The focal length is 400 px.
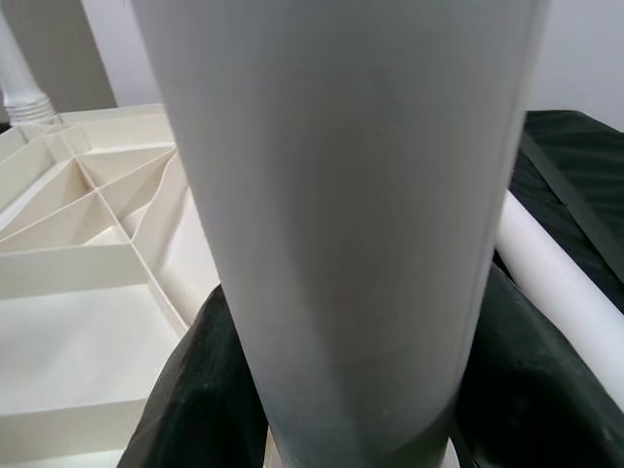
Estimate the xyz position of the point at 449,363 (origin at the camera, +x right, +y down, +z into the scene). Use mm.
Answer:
(19, 19, 55)

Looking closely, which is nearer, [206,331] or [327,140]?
[327,140]

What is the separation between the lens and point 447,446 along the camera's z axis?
0.07 meters

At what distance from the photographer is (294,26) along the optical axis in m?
0.04

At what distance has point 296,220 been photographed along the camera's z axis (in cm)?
4.9

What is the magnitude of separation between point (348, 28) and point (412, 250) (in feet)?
0.09

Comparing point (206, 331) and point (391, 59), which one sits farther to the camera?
point (206, 331)

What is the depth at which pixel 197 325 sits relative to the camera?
0.217 ft

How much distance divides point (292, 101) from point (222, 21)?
0.01m

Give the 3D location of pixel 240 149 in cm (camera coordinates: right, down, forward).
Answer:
(-0.8, -0.9, 4.7)

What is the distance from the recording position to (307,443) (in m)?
0.06

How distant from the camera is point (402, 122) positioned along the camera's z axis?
4.3cm

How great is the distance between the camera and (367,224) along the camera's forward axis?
4.8 centimetres

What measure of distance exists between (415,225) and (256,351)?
2.9 cm

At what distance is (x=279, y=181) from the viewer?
0.05 m

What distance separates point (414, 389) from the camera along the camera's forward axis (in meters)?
0.05

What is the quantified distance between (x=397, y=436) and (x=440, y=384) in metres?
0.01

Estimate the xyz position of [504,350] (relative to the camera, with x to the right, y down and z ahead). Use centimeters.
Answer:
(2.8, 1.7, 5.7)

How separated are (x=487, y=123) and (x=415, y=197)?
1.2 cm
